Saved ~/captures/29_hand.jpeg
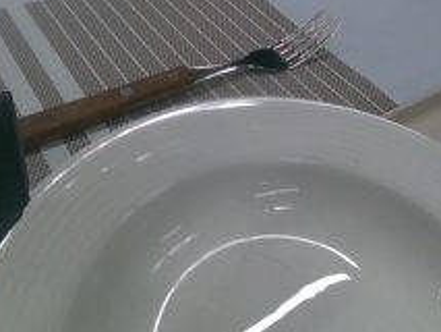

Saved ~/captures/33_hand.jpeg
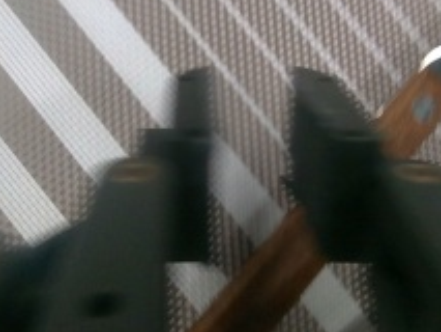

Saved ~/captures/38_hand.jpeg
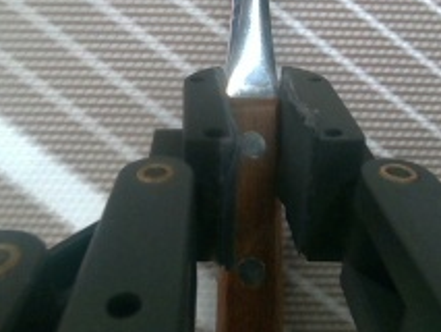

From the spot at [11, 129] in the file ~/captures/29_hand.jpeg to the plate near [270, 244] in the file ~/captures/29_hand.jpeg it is 121 mm.
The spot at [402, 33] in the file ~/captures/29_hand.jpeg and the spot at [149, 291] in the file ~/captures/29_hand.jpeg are 250 mm apart.
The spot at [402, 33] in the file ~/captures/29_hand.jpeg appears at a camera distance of 307 mm.
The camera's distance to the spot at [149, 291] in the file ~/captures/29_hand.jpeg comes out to 163 mm.
